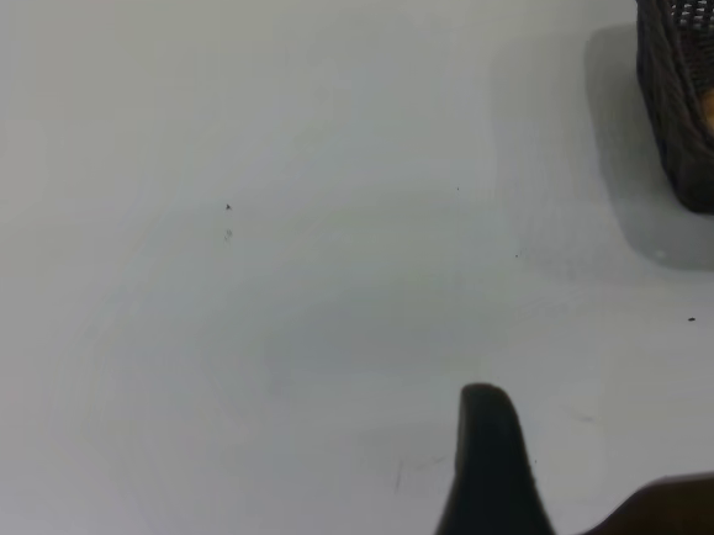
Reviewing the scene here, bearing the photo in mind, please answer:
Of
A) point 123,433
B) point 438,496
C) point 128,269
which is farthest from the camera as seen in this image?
point 128,269

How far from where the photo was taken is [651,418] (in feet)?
1.39

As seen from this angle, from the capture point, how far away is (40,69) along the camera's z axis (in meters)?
0.57

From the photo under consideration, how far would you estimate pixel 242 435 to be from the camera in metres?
0.44

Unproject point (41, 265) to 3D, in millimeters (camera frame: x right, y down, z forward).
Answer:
(-205, -1, 496)

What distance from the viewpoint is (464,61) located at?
548mm

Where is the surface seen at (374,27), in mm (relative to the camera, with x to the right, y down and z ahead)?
(13, -180, 567)

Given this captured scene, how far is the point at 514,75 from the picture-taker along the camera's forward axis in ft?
1.76

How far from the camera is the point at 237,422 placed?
440 millimetres

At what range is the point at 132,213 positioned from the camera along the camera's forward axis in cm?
50.9

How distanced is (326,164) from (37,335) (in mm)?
214

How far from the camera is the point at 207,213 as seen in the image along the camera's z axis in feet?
1.66

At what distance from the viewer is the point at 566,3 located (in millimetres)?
565

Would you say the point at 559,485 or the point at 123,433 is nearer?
the point at 559,485

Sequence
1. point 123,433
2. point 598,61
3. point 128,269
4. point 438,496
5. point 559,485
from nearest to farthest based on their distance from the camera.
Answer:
point 438,496
point 559,485
point 123,433
point 128,269
point 598,61

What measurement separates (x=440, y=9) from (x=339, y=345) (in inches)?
10.94

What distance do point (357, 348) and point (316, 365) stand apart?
27 millimetres

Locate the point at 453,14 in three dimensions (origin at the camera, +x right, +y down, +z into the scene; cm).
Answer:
(7.2, -19.0, 56.8)

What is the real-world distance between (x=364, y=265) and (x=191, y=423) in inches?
5.58

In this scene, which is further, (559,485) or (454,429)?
(559,485)

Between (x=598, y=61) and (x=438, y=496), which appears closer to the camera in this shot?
(x=438, y=496)

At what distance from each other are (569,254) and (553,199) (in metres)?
0.04

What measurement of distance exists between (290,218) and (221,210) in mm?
48
